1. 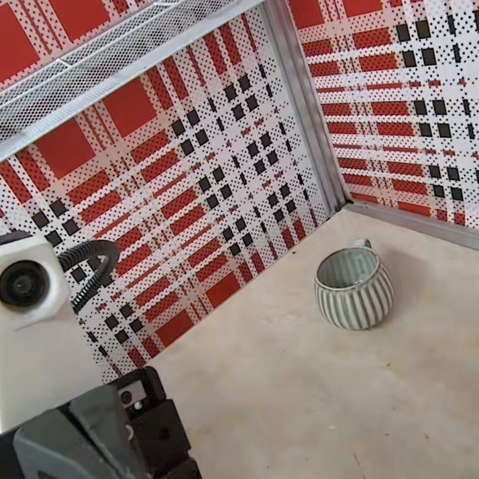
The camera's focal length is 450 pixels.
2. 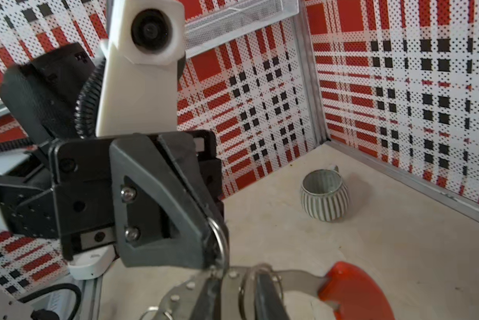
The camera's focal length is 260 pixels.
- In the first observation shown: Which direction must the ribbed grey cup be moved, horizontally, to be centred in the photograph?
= left
